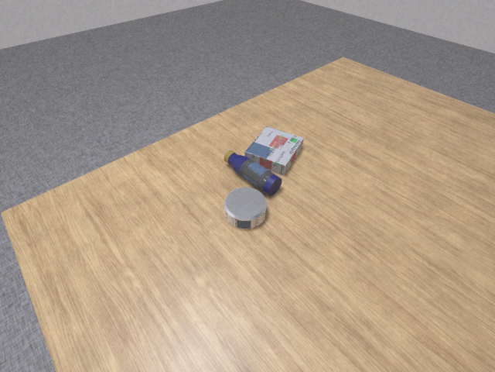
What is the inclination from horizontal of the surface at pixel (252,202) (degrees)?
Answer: 0
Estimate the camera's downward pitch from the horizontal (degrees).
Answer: 47
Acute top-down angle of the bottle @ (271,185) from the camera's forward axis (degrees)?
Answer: 47
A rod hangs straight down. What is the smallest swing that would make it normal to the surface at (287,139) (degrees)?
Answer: 0
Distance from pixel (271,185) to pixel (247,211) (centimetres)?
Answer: 8.2
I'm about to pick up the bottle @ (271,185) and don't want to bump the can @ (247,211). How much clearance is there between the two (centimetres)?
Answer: 1.5
